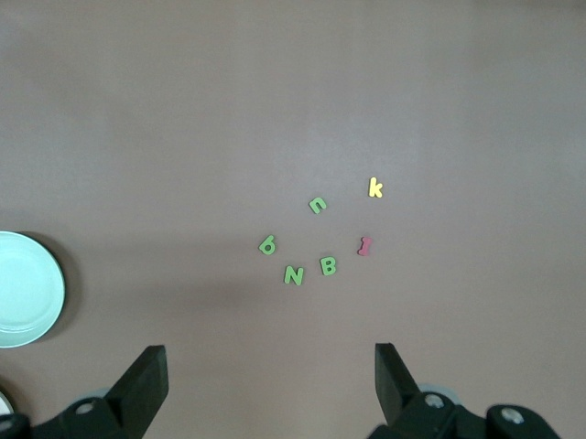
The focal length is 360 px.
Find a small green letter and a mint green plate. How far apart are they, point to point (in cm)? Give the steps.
Small green letter: at (267, 247), depth ≈ 62.1 cm
Mint green plate: at (31, 276), depth ≈ 60.5 cm
Difference across the image ≈ 41.0 cm
Depth difference = 62.1 - 60.5 = 1.6 cm
Straight-line distance = sqrt(difference across the image^2 + depth difference^2) = sqrt(41.0^2 + 1.6^2) = 41.0 cm
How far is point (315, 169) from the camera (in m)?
0.62
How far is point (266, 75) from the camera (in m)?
0.60
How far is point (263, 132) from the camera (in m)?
0.61
